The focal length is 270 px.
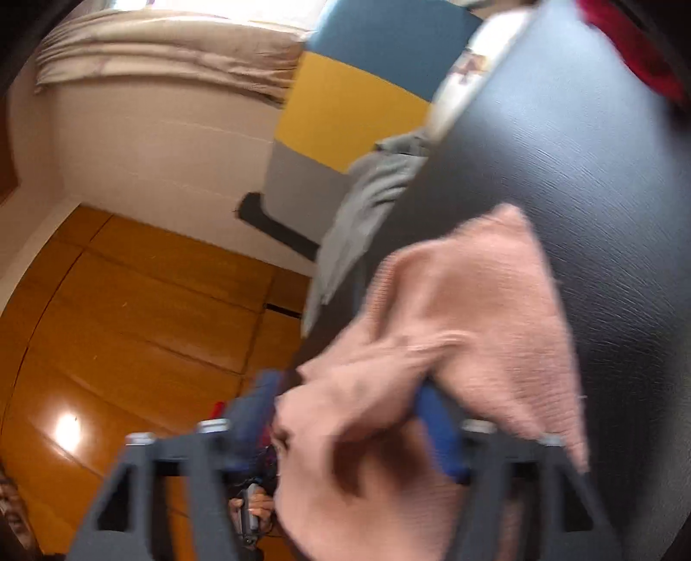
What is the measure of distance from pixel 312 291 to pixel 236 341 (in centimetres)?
58.4

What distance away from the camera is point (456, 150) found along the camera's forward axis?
9.69 inches

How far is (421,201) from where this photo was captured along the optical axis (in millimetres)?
303

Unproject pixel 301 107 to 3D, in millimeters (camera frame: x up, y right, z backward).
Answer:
(679, -150, -736)

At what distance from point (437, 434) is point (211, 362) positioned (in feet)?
4.486

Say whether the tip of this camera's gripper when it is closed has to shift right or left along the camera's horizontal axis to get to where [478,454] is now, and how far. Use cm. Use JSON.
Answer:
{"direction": "right", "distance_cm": 3.7}

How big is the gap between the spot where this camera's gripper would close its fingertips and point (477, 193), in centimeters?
18.5

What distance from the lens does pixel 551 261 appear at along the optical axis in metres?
0.112

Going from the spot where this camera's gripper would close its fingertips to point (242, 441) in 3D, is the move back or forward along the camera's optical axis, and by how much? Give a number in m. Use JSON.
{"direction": "back", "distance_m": 0.062}

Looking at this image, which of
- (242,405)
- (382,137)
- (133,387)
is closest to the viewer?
(242,405)

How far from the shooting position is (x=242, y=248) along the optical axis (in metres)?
1.618

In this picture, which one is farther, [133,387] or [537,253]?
[133,387]

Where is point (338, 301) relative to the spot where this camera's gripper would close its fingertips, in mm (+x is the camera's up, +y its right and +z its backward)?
(38, -12, -400)

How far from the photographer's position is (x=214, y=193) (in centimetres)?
129.6

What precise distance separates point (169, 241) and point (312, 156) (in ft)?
4.082

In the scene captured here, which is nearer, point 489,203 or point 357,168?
point 489,203

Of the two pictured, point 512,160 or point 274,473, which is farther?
point 274,473

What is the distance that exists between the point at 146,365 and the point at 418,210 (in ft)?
4.574

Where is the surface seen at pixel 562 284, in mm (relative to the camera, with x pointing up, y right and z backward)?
(9, 111, -102)

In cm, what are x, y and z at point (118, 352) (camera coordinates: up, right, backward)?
(-26.3, -118.2, -100.9)

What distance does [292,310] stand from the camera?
155.3 cm

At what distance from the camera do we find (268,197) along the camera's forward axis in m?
1.086

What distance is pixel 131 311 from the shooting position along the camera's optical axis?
116.0cm

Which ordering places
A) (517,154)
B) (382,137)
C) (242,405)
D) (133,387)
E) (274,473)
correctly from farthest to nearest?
(133,387) → (382,137) → (274,473) → (517,154) → (242,405)

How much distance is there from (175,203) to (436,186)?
1.662 meters

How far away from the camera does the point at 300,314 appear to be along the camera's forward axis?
1.557 m

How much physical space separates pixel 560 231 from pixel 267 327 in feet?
4.746
